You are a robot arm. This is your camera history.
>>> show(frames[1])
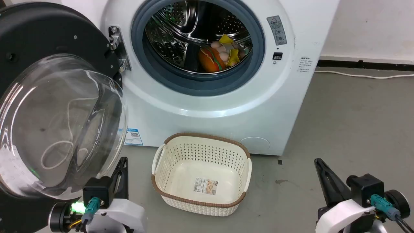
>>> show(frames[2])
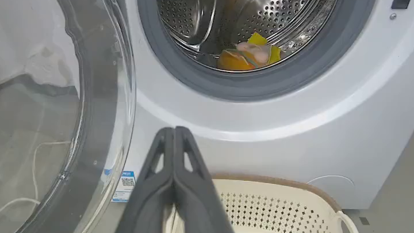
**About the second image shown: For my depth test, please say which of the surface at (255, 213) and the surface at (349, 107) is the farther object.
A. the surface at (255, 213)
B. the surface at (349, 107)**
A.

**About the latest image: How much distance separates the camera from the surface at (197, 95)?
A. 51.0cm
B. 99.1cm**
A.

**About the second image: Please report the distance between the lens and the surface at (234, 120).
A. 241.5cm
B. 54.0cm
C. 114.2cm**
B.

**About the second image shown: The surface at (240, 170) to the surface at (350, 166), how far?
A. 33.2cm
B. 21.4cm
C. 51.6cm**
B.

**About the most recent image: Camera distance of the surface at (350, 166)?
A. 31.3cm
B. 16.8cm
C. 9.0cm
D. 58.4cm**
D.

